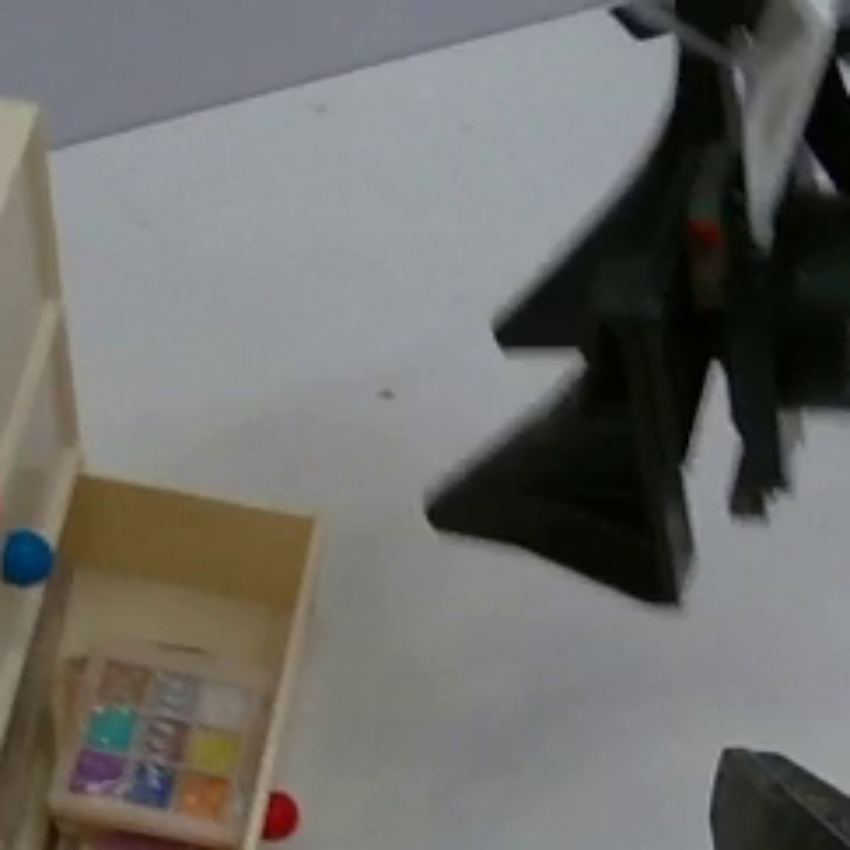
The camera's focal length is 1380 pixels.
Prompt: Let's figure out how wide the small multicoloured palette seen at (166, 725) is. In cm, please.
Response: Approx. 7.1 cm

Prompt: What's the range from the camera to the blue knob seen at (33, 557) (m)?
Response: Approx. 0.451 m

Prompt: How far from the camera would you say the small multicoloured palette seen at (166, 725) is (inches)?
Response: Approx. 20.1 in

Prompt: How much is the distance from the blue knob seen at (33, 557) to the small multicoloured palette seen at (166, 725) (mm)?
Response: Approx. 90 mm

